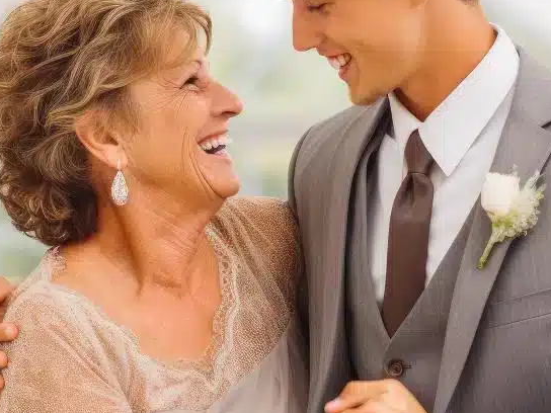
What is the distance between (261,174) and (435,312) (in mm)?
7199

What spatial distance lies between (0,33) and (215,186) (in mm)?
416

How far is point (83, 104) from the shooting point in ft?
6.65

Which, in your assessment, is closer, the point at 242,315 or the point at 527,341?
the point at 527,341

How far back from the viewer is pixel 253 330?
212 centimetres

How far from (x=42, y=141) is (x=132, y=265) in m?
0.24

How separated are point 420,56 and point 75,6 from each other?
535 mm

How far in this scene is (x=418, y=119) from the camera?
1.96 m

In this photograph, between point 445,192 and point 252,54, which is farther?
point 252,54

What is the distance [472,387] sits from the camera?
1773mm

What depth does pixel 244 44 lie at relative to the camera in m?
9.14

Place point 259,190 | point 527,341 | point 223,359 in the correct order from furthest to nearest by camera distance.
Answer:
1. point 259,190
2. point 223,359
3. point 527,341

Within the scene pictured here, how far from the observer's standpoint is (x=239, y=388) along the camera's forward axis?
2049 millimetres

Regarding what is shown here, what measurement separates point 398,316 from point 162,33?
572mm

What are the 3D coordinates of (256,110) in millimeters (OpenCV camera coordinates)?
(-123, -633, 8866)

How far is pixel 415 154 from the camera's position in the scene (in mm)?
1931

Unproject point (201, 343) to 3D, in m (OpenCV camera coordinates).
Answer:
(-0.12, 0.22, 2.10)

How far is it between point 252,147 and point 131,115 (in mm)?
6888

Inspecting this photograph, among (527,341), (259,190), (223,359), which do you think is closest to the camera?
(527,341)

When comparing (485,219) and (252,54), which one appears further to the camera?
(252,54)

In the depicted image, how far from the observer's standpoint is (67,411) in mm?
1859

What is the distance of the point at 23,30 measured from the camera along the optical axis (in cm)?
206

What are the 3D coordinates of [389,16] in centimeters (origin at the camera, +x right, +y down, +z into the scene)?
(16, -26, 187)
